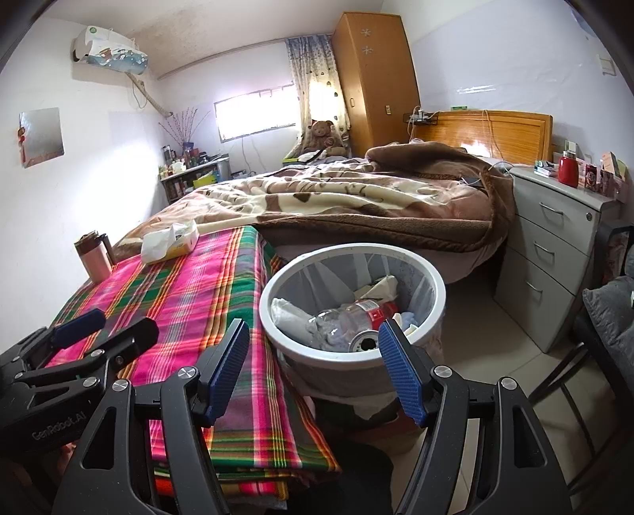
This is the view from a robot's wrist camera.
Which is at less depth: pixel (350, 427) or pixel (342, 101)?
Pixel (350, 427).

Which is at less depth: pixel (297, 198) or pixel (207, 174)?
Pixel (297, 198).

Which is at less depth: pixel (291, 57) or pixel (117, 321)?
Pixel (117, 321).

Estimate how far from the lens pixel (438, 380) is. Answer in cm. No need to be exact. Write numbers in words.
Seven centimetres.

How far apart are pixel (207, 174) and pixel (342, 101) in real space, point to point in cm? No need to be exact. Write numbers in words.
One hundred sixty-seven centimetres.

